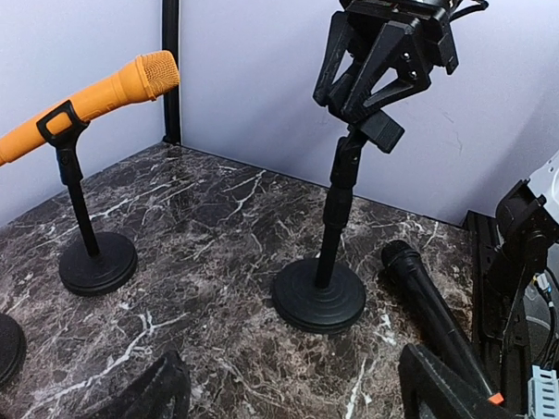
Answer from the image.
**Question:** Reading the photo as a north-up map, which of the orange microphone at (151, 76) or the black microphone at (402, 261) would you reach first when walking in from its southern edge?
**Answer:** the black microphone

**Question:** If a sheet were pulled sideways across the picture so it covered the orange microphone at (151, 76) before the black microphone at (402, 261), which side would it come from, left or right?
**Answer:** left

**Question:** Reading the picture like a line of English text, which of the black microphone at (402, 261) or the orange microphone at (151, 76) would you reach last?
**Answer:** the black microphone

